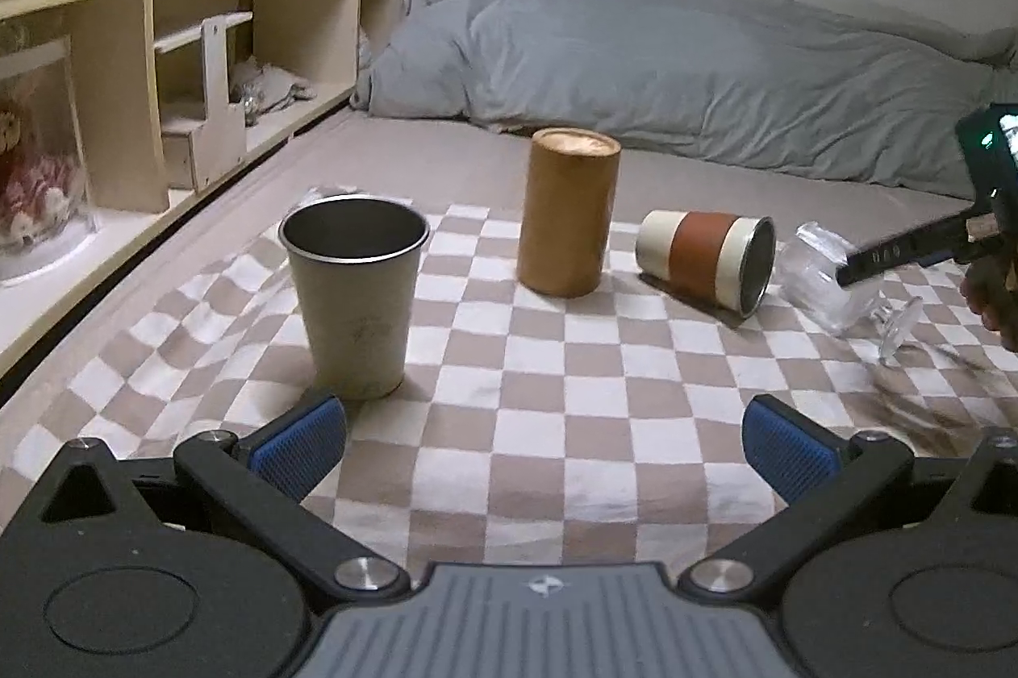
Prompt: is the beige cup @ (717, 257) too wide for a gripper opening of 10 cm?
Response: nope

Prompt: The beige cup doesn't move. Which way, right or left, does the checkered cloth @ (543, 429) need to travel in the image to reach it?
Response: right

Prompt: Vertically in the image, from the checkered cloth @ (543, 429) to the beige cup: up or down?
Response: up

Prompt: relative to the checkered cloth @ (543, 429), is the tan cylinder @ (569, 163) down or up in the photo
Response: up

